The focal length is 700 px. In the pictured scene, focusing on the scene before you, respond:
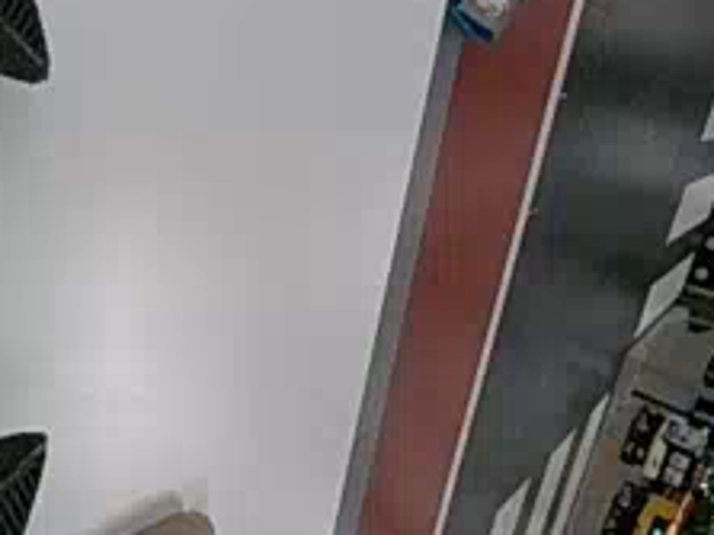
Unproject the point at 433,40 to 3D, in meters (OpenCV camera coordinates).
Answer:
(0.049, -0.147, 0.447)

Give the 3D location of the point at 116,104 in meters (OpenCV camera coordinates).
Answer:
(-0.100, -0.068, 0.281)

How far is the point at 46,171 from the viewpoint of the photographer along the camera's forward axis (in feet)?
0.872

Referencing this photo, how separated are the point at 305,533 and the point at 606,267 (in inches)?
176.41

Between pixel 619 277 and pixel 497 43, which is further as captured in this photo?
pixel 619 277

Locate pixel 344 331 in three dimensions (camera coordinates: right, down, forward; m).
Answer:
(-0.010, 0.045, 0.488)

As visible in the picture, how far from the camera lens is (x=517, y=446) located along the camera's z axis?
432.9 cm

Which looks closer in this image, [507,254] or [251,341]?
[251,341]

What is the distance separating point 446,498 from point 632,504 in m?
5.899

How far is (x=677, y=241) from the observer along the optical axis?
6.582 meters

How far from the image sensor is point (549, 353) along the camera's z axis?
421.5 centimetres

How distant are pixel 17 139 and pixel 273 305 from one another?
0.630 feet

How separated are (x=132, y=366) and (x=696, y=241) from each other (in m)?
8.160

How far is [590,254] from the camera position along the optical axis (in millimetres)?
4235

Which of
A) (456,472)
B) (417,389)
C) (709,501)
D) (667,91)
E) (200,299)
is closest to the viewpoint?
(200,299)

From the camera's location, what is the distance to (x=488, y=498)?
4.187 meters

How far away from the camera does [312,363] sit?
469mm

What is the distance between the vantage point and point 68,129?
26.7 centimetres

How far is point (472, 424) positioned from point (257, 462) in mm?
3134

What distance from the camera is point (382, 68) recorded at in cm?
41.9

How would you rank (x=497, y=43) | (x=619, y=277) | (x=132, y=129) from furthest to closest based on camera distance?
(x=619, y=277)
(x=497, y=43)
(x=132, y=129)

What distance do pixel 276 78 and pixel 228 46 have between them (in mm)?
38

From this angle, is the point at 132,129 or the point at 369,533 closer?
the point at 132,129
